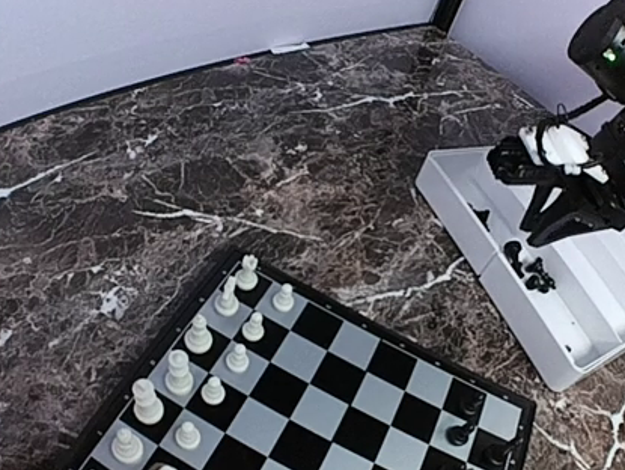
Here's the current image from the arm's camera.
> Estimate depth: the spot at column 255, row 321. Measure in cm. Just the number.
35.5
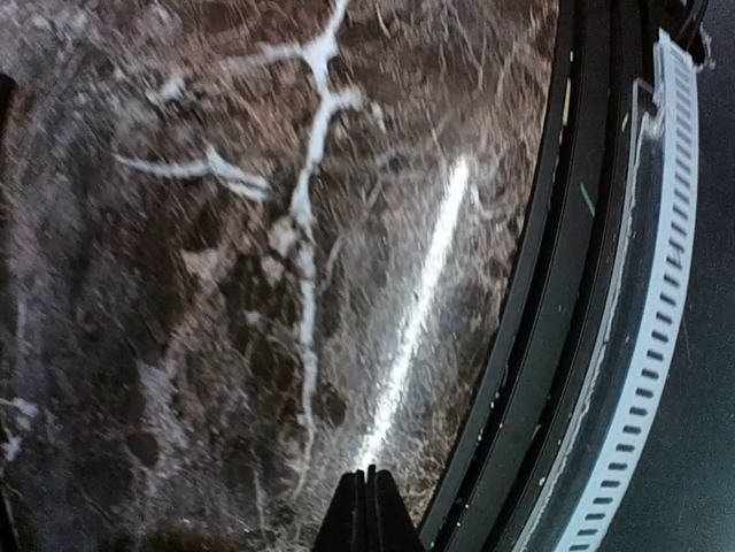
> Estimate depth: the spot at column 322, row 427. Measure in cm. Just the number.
15.2
